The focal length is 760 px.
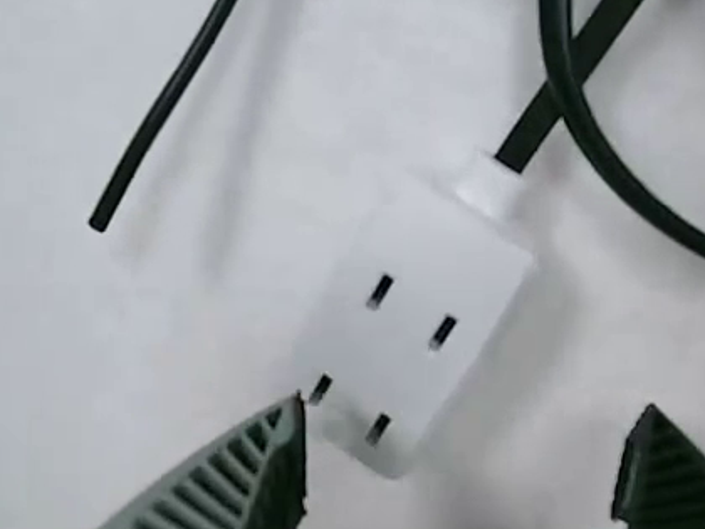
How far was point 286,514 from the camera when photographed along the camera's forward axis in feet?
0.373

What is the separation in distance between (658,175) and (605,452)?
0.164ft

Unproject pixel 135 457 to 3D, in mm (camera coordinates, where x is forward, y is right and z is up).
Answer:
(173, -50, -44)

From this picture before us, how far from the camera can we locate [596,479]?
14.0 centimetres

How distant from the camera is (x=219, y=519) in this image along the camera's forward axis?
0.098 m

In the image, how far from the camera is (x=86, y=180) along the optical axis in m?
0.155

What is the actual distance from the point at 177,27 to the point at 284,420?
74 mm

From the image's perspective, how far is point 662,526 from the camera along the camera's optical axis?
0.104 metres

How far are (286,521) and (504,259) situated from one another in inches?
2.08

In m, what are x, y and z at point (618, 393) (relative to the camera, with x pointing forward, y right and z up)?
(0.135, 0.046, -0.023)

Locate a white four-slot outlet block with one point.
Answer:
(418,326)

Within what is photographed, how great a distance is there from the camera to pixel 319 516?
0.161 m

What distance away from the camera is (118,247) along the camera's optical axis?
0.158 meters

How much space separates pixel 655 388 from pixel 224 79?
94mm

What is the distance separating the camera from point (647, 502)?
10.8cm
